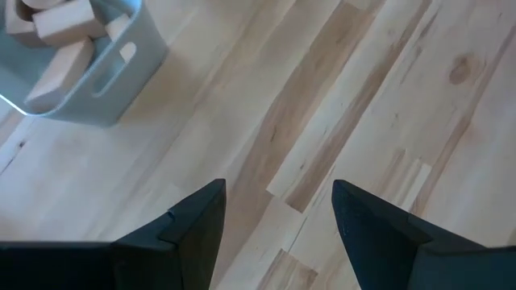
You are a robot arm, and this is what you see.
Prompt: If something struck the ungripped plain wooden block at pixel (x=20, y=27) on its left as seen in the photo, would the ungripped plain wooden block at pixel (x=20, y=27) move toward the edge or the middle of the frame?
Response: the middle

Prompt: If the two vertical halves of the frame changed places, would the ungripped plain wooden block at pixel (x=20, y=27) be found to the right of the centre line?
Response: yes

